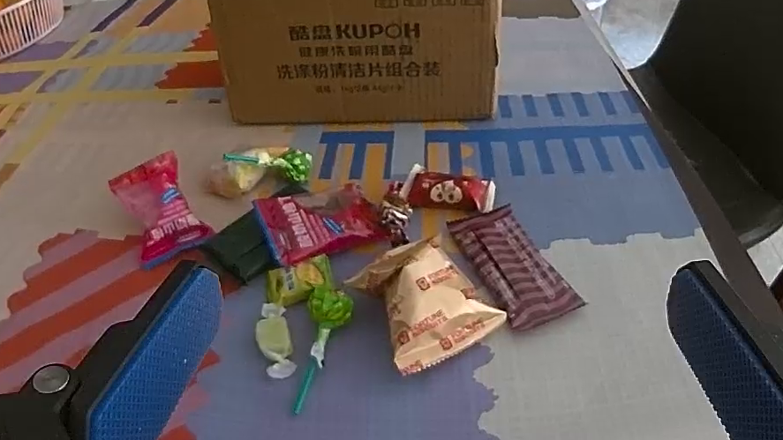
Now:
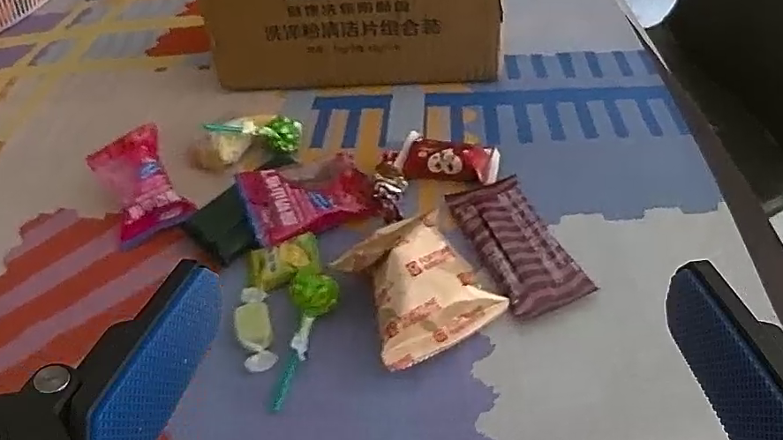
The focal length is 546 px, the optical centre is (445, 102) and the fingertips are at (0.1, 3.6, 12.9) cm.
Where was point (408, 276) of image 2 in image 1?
[418, 291]
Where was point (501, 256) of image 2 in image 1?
[499, 275]
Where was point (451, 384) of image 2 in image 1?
[456, 387]
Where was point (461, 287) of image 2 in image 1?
[464, 301]
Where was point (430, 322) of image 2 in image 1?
[437, 332]
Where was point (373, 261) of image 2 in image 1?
[386, 278]
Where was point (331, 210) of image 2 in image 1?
[343, 234]
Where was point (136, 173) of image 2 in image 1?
[157, 198]
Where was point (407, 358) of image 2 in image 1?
[417, 364]
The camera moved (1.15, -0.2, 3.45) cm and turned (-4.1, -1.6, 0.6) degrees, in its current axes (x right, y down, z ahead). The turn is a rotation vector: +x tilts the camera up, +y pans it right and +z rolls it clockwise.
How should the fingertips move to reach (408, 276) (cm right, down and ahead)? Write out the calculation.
Same point in image 1: (418, 291)
Lens distortion: too large to triangulate
Depth by eye ≈ 23.7 cm
Right of the camera ≈ -1.6 cm
Down from the camera ≈ 7.9 cm
Offset = (right, down, depth) − fingertips = (-1.6, 7.9, 23.7) − (0.1, 3.6, 12.9) = (-1.7, 4.3, 10.8) cm
Would the fingertips close on that exact spot? no
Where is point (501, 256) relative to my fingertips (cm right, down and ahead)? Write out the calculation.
Same point in image 1: (499, 275)
Lens distortion: too large to triangulate
Depth by eye ≈ 28.0 cm
Right of the camera ≈ 3.0 cm
Down from the camera ≈ 8.2 cm
Offset = (right, down, depth) − fingertips = (3.0, 8.2, 28.0) − (0.1, 3.6, 12.9) = (2.9, 4.6, 15.1) cm
Would the fingertips close on that exact spot? no
